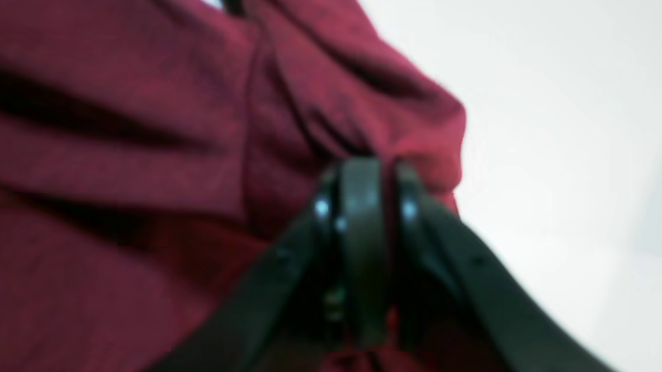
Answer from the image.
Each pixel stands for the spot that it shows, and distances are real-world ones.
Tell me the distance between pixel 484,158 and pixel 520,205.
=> Approximately 3.0 cm
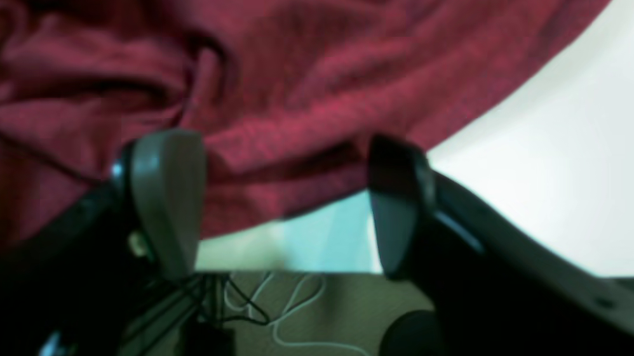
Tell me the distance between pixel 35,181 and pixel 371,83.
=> Approximately 11.7 cm
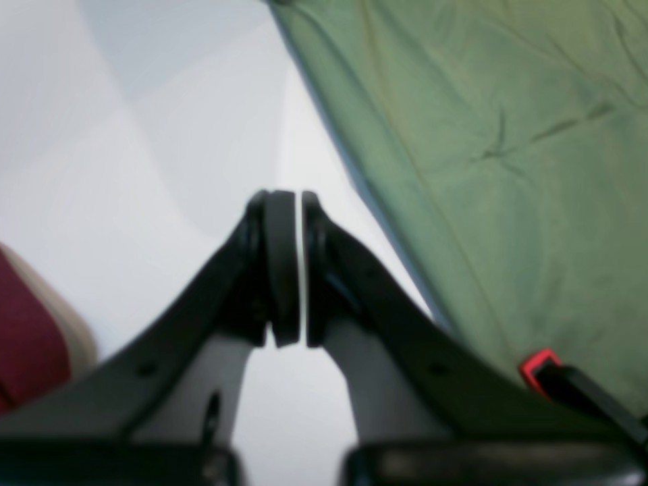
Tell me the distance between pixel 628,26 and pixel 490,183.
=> Approximately 35.3 cm
